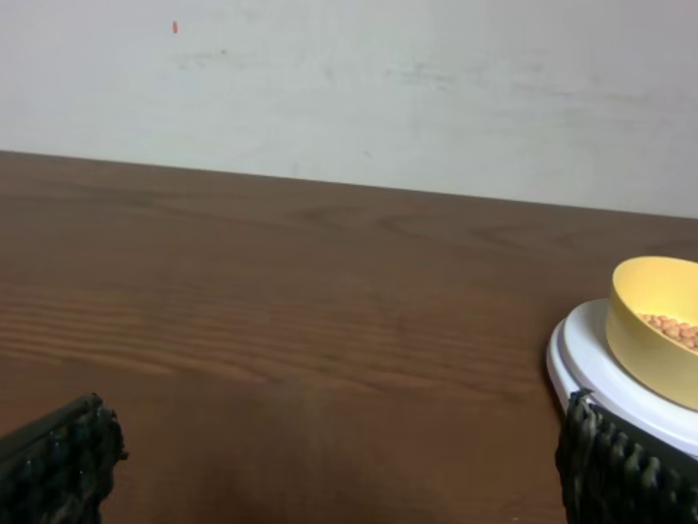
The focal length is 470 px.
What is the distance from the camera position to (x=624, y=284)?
33.1cm

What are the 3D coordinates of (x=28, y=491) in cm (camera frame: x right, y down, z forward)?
(-4.9, 3.5, 7.1)

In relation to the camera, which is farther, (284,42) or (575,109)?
(575,109)

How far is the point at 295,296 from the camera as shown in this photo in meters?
0.401

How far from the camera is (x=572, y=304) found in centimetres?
43.1

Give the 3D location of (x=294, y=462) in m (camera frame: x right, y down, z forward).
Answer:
(-0.031, 0.114, 0.268)

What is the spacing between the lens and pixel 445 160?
0.599 metres

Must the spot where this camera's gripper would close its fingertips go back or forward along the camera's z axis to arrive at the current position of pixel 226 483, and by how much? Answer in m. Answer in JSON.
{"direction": "forward", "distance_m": 0.158}

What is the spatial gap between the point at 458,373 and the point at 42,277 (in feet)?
1.127

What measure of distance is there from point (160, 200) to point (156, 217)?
4.4cm

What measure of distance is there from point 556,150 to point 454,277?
0.858 ft

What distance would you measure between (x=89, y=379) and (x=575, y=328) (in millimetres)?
332

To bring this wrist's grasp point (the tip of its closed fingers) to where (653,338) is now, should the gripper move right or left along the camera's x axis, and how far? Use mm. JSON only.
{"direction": "right", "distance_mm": 176}

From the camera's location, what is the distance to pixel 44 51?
535mm

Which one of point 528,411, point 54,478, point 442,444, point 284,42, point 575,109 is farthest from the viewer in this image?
point 575,109

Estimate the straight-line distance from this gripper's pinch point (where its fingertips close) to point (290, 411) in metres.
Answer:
0.216

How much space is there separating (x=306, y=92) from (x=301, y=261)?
0.742 feet

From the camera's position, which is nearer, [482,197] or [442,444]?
[442,444]

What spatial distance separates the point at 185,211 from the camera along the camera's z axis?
50.9 centimetres

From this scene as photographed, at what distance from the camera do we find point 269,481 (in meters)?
0.257

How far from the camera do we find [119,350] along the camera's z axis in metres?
0.328

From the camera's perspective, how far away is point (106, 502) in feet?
0.779

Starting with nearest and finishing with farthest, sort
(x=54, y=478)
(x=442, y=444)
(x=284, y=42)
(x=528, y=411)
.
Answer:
1. (x=54, y=478)
2. (x=442, y=444)
3. (x=528, y=411)
4. (x=284, y=42)

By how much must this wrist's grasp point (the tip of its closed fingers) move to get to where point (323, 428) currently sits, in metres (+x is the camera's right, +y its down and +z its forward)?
(-0.014, 0.068, 0.195)

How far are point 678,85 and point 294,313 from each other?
51.8 centimetres

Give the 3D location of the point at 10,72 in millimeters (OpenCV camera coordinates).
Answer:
(-399, -224, 547)

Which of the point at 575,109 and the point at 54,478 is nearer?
the point at 54,478
